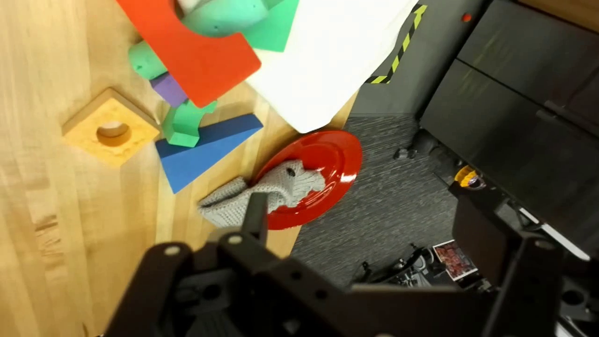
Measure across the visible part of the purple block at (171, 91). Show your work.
Real size ~ 4.0 cm
Edge pixels: (157, 77), (182, 102)
Size in pixels = sqrt((182 - 157)**2 + (102 - 77)**2) = 35 px
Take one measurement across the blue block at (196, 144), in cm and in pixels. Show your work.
Real size ~ 12.9 cm
Edge pixels: (163, 169), (235, 117)
Size in pixels = sqrt((235 - 163)**2 + (169 - 117)**2) = 89 px
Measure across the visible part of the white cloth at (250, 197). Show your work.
Real size ~ 24.3 cm
Edge pixels: (201, 214), (320, 173)
Size in pixels = sqrt((320 - 201)**2 + (214 - 173)**2) = 126 px
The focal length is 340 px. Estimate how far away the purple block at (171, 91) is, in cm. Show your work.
Depth = focal length * real size / size in pixels = 340 * 4.0 / 35 = 38.9 cm
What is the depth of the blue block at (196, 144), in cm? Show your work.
Depth = focal length * real size / size in pixels = 340 * 12.9 / 89 = 49.3 cm
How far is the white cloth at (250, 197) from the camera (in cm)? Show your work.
Depth = focal length * real size / size in pixels = 340 * 24.3 / 126 = 65.6 cm
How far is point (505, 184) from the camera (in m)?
2.331
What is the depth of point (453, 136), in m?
2.625
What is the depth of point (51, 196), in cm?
44.9
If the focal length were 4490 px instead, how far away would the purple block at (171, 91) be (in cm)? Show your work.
Depth = focal length * real size / size in pixels = 4490 * 4.0 / 35 = 513.1 cm
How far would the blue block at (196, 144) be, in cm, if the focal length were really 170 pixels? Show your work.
Depth = focal length * real size / size in pixels = 170 * 12.9 / 89 = 24.6 cm
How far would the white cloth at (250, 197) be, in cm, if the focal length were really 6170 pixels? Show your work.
Depth = focal length * real size / size in pixels = 6170 * 24.3 / 126 = 1189.9 cm
